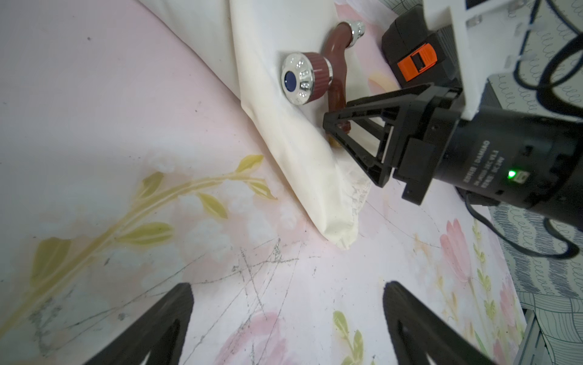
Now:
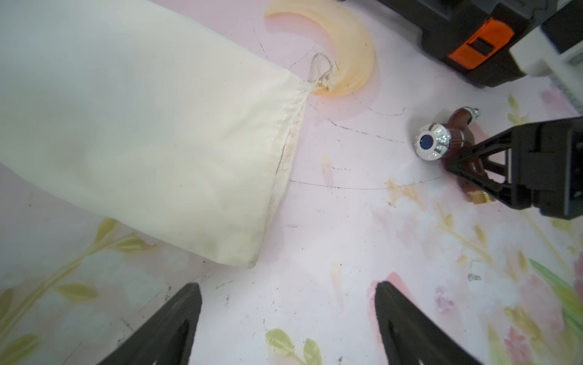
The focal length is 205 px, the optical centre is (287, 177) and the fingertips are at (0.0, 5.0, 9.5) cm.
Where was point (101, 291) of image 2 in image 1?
[231, 216]
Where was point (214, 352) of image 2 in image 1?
[298, 311]
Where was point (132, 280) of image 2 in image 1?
[255, 218]
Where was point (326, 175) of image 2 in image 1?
[384, 209]
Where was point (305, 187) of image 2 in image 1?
[372, 211]
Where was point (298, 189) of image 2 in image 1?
[369, 210]
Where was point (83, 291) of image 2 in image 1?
[217, 208]
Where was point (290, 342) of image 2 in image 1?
[347, 327]
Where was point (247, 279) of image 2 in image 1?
[329, 260]
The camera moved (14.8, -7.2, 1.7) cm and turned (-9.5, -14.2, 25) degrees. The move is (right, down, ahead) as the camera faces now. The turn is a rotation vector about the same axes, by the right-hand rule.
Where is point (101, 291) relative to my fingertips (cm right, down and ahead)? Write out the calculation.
Match in image 1: (231, 216)
Lens distortion: small
Corrected for the turn = (231, 216) rotated by (9.5, 14.2, -25) degrees = (296, 190)
Shift in x = 296 - 101 = 195 px
Pixels from centre = 296 - 287 = 9 px
Depth = (focal length * move right - pixels from centre * move ahead) / shift = (205 * 14.8 - 9 * 1.7) / 195 = (3034 - 15.3) / 195 = 3018.7 / 195 = 15.5 cm
Right of the camera ~ -14.1 cm
Down from the camera ~ 8.2 cm
Offset = (right, down, depth) - fingertips = (-14.1, 8.2, 15.5) - (0.0, 5.0, 9.5) = (-14.1, 3.2, 6.0) cm
Between the fingers? no
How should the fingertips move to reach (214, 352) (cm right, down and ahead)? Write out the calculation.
Match in image 1: (298, 311)
Lens distortion: small
Corrected for the turn = (298, 311) rotated by (9.5, 14.2, -25) degrees = (395, 248)
Shift in x = 395 - 214 = 181 px
Pixels from centre = 395 - 287 = 108 px
Depth = (focal length * move right - pixels from centre * move ahead) / shift = (205 * 14.8 - 108 * 1.7) / 181 = (3034 - 183.6) / 181 = 2850.4 / 181 = 15.7 cm
Right of the camera ~ -5.6 cm
Down from the camera ~ 12.5 cm
Offset = (right, down, depth) - fingertips = (-5.6, 12.5, 15.7) - (0.0, 5.0, 9.5) = (-5.6, 7.5, 6.2) cm
Between the fingers? no
